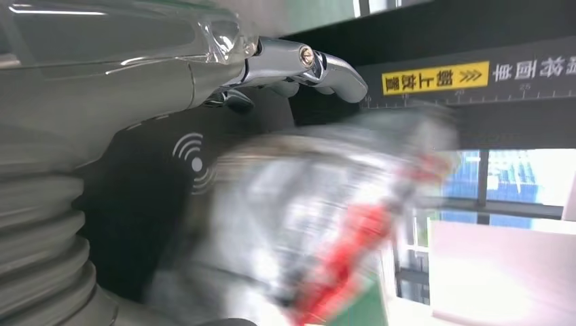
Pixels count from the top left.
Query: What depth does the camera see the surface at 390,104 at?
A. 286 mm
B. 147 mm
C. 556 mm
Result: A. 286 mm
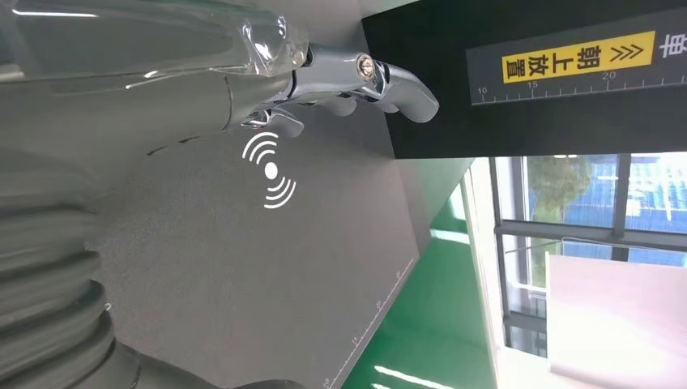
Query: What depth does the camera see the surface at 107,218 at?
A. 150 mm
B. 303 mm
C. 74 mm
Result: A. 150 mm
